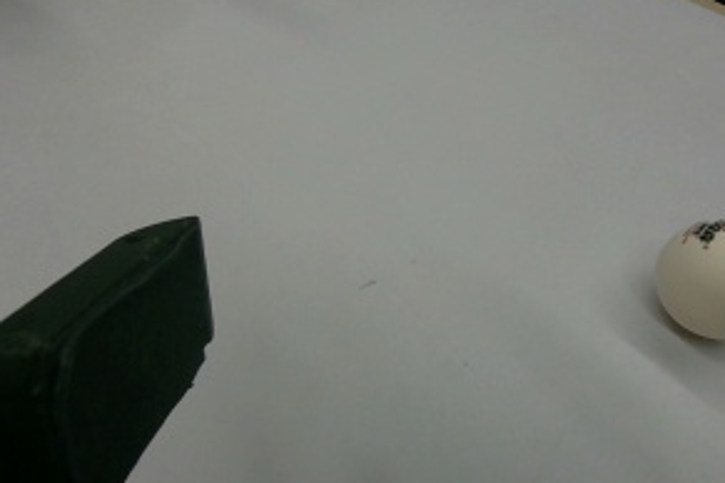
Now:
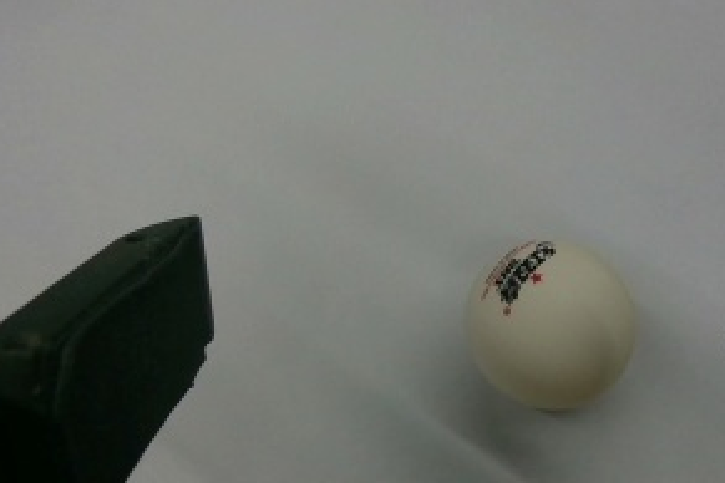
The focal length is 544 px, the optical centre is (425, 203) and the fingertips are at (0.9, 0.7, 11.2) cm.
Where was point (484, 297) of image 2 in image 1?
[684, 242]
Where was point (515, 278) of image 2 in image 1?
[710, 230]
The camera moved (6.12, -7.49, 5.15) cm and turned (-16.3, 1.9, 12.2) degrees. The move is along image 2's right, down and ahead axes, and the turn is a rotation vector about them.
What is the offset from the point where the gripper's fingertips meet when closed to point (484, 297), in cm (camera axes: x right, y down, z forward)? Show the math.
Same point in image 1: (684, 242)
Lens distortion: small
With the camera's turn undone = (684, 242) rotated by (16.3, -1.9, -12.2) degrees = (656, 31)
Disparity in y = 31 − 297 = -266 px
Pixels from centre = 31 − 203 = -172 px
Depth = (focal length × move down − pixels from centre × move ahead) / disparity = (544 × (-7.49) − (-172) × 5.15) / (-266) = (-4074.56 − (-885.8)) / (-266) = -3188.76 / (-266) = 12.0 cm
Right of the camera = (x − centre x) × depth / focal length = (484 − 425) × 12.0 / 544 = 1.3 cm
Down from the camera = (y − centre y) × depth / focal length = (297 − 203) × 12.0 / 544 = 2.1 cm
Offset = (right, down, depth) − fingertips = (1.3, 2.1, 12.0) − (0.9, 0.7, 11.2) = (0.4, 1.4, 0.8) cm
If I closed now, would that point be between the fingertips? maybe
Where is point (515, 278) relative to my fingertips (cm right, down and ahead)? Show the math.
Same point in image 1: (710, 230)
Lens distortion: small
With the camera's turn undone = (710, 230) rotated by (16.3, -1.9, -12.2) degrees = (681, 13)
Disparity in y = 13 − 278 = -265 px
Pixels from centre = 13 − 203 = -190 px
Depth = (focal length × move down − pixels from centre × move ahead) / disparity = (544 × (-7.49) − (-190) × 5.15) / (-265) = (-4074.56 − (-978.5)) / (-265) = -3096.06 / (-265) = 11.7 cm
Right of the camera = (x − centre x) × depth / focal length = (515 − 425) × 11.7 / 544 = 1.9 cm
Down from the camera = (y − centre y) × depth / focal length = (278 − 203) × 11.7 / 544 = 1.6 cm
Offset = (right, down, depth) − fingertips = (1.9, 1.6, 11.7) − (0.9, 0.7, 11.2) = (1.0, 0.9, 0.5) cm
If I closed now, would that point be between the fingertips? maybe
